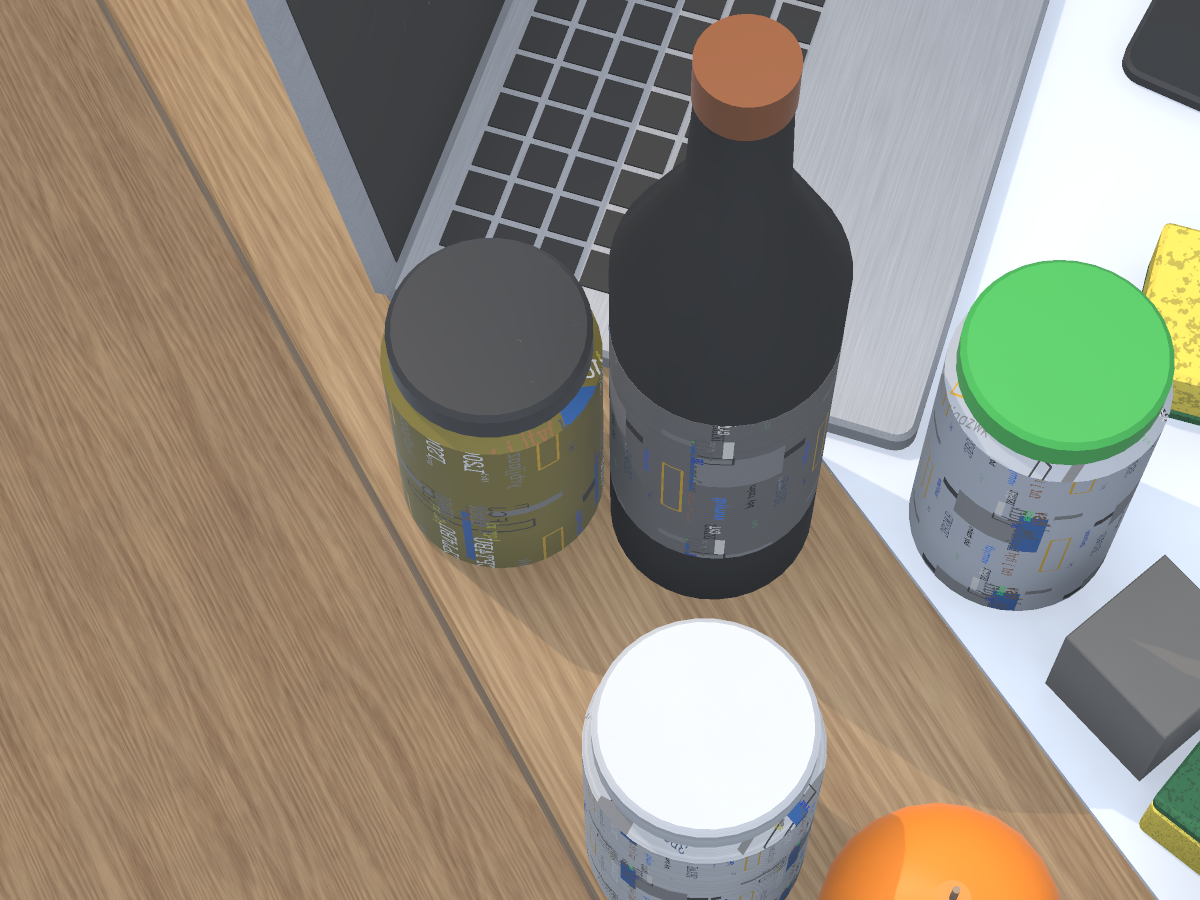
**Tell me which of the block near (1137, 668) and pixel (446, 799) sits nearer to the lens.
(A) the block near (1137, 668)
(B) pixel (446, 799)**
(A)

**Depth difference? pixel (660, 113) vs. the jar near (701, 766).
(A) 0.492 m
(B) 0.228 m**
(B)

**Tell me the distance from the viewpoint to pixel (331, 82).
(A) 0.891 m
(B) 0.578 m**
(A)

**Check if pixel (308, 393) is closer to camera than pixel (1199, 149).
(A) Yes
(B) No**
(B)

